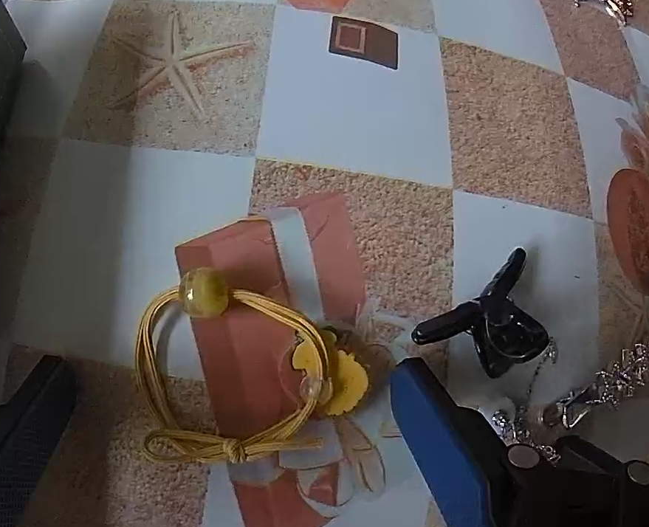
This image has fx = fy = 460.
For this image, determine the depth of pixel (187, 229). Answer: About 12.5 centimeters from the camera.
How far off is pixel (216, 512) from whoever took this picture? Answer: The depth is 10.8 centimeters.
how far away is pixel (351, 481) from the camera in this shot Answer: The depth is 11.8 centimeters.
Which is further into the scene, pixel (406, 283) or pixel (233, 524)? Answer: Probably pixel (406, 283).
Compute the depth of pixel (90, 524) in camera coordinates. Answer: I'd say 10.0 centimeters.
Estimate depth: pixel (361, 465). Answer: The camera is 11.9 centimeters from pixel (361, 465).
